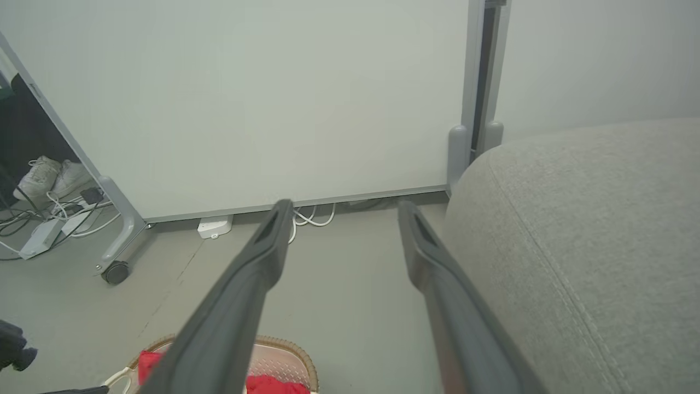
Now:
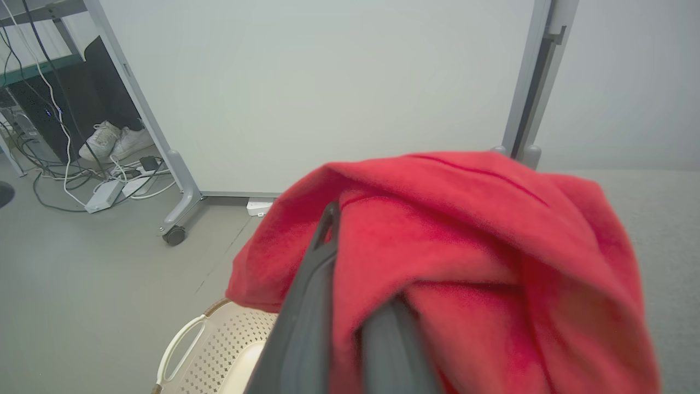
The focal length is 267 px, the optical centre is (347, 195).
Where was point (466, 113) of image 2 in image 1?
[418, 94]
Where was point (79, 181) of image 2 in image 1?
[16, 226]
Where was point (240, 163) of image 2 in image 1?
[181, 182]
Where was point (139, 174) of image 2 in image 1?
[80, 209]
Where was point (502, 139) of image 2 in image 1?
[461, 118]
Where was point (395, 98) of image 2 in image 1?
[338, 86]
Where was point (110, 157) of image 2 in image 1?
[47, 194]
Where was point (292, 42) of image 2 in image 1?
[212, 36]
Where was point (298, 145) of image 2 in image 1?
[241, 153]
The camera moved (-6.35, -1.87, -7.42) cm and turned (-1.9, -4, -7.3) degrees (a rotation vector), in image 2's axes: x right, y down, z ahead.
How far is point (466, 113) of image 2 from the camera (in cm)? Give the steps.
Match in image 1: (418, 94)
Lens distortion: small
Without the rotation = (418, 94) rotated by (1.9, 4, 7.3) degrees = (453, 93)
Shift in y = 93 - 113 = -20 px
Pixels from centre = 93 - 195 = -102 px
Depth = (focal length × move down - pixels from centre × move ahead) / shift = (267 × (-1.87) - (-102) × (-7.42)) / (-20) = (-499.29 - 756.84) / (-20) = -1256.13 / (-20) = 62.8 cm
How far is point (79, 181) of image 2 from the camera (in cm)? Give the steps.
Match in image 1: (16, 226)
Lens distortion: too large to triangulate
Depth ≈ 126.1 cm
